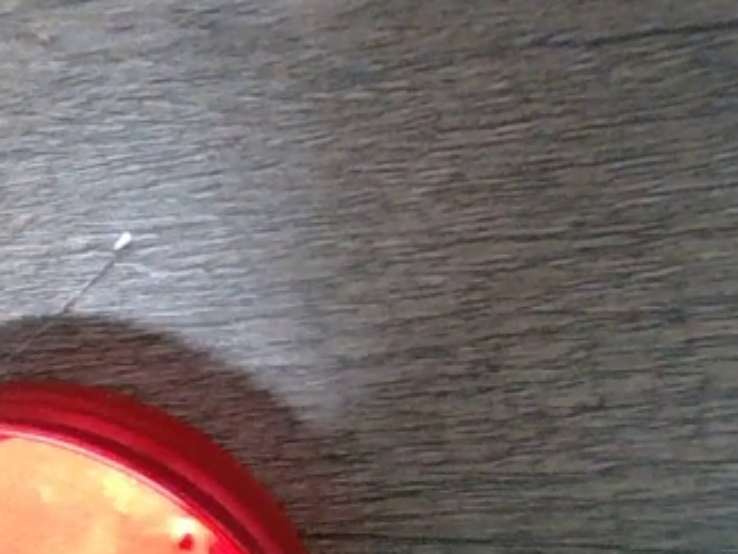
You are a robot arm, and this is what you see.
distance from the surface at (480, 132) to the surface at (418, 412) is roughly 3cm
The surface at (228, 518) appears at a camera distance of 9cm.
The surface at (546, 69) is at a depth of 8cm.
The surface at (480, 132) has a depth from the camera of 8cm.
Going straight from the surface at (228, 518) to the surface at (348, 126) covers 4cm.
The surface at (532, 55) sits 8cm from the camera.
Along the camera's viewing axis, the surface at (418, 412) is 9cm out.
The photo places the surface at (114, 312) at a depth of 9cm.
